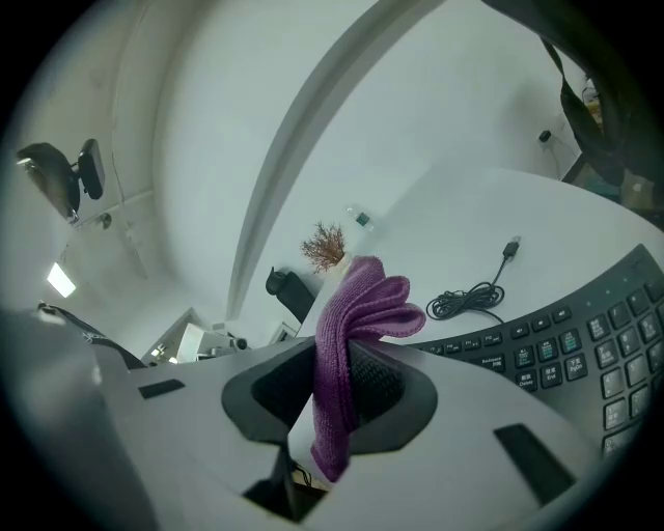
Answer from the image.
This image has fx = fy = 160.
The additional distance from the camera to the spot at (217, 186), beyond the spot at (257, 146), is twenty-one centimetres.
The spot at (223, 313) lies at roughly two hundred fifteen centimetres from the camera.
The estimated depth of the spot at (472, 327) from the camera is thirteen centimetres.
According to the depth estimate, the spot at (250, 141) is sixty-nine centimetres from the camera.
